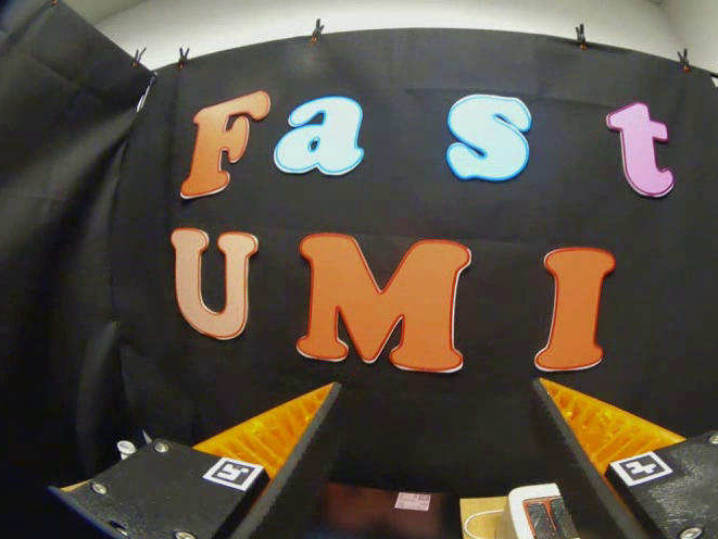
From this vantage point, how far off is the spot at column 454, row 228 (centimeters)? Digits only.
66.8
does the spot at column 178, row 38 exceed 300 centimetres in distance from the camera
Write 1 for yes and 0 for no.
0
What depth does the camera see the spot at column 187, row 351 at (centimeters)? Digits only.
85.3
How far apart, point to point, are the spot at column 178, row 38 and the spot at column 470, row 139 (centimeters)? Digits only.
222.0
how far away is the spot at column 275, row 371 from the camera in this shot
In centimeters, please. Digits only.
76.3
what depth is the spot at column 183, row 25 at
In centimeters, please. Digits only.
161.7
Quick one: depth of the spot at column 470, row 139 (centimeters)? Digits only.
66.6
